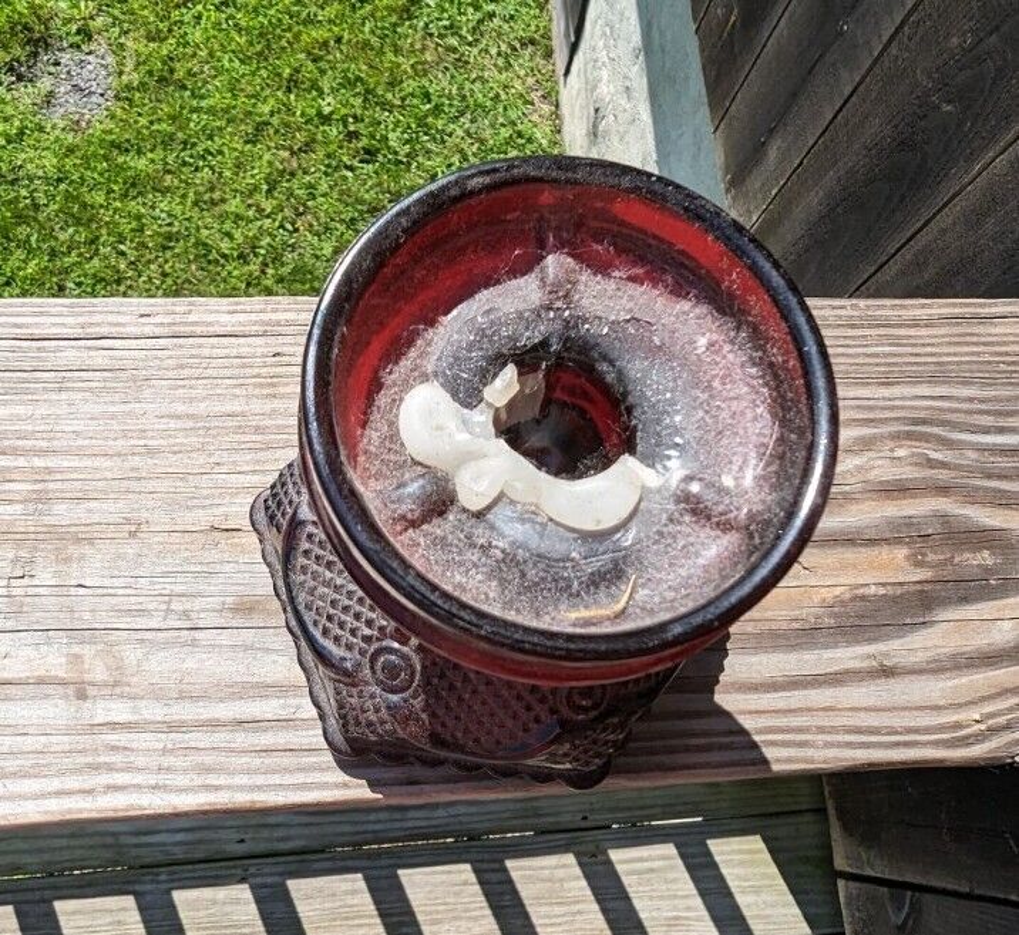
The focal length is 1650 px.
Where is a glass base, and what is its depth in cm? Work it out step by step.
Position in the image: (420, 680)
Edges: (252, 524), (602, 777)
Span in the image = sqrt((602 - 252)^2 + (777 - 524)^2) = 432 px
True span: about 7.4 cm
Distance = focal length * true span / span in the image = 1650 * 7.4 / 432 = 28.3 cm
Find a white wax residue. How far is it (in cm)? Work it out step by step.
Position in the image: (507, 467)
Edges: (402, 413), (632, 513)
Span in the image = sqrt((632 - 402)^2 + (513 - 413)^2) = 251 px
True span: about 3.9 cm
Distance = focal length * true span / span in the image = 1650 * 3.9 / 251 = 25.6 cm
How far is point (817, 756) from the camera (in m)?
0.327
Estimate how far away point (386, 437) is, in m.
0.257
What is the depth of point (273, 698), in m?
0.314
